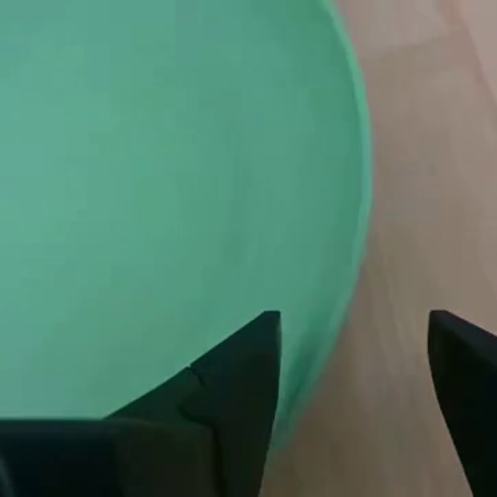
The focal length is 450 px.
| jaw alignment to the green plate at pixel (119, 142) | Left: 8.3 cm and up: 3.4 cm. |
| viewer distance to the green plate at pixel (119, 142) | 17.0 cm. |
